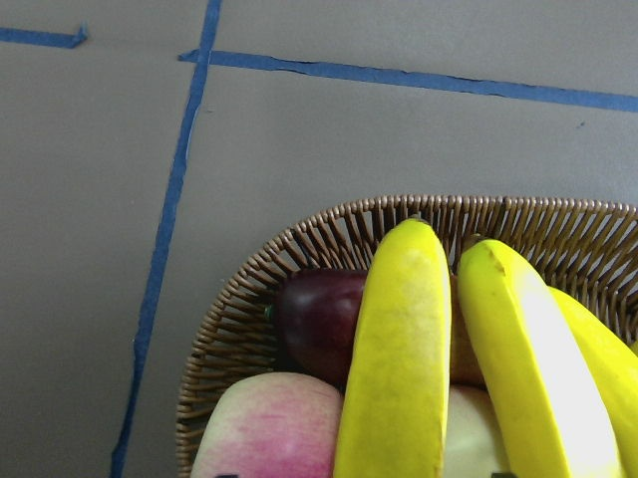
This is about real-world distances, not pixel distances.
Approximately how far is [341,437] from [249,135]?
194 millimetres

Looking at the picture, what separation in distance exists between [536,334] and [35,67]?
34.9 centimetres

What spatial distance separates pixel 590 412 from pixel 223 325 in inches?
6.54

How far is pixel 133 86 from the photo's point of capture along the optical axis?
0.31 meters

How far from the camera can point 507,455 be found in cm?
18.1

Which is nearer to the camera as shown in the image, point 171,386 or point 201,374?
point 201,374

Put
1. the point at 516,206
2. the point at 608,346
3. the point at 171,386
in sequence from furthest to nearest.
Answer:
the point at 171,386
the point at 516,206
the point at 608,346

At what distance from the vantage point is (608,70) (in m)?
0.28

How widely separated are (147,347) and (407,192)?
186mm

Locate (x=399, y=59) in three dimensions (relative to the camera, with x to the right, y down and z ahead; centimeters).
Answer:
(5.1, -11.4, 29.5)

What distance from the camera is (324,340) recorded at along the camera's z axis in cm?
21.4

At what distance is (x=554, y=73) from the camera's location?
285mm

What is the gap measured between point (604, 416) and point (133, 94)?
0.31 meters

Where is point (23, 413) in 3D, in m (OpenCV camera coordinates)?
(-0.184, 0.110, 0.285)

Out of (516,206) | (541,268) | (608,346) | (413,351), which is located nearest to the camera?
(413,351)

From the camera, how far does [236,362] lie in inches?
9.92

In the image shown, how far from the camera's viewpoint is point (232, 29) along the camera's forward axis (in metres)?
0.31

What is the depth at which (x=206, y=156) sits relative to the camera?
0.30 m

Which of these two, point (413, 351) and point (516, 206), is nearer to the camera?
point (413, 351)

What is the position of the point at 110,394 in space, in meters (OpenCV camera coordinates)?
(-0.128, 0.096, 0.281)

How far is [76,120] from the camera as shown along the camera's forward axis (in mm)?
309

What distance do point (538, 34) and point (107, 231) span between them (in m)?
0.30
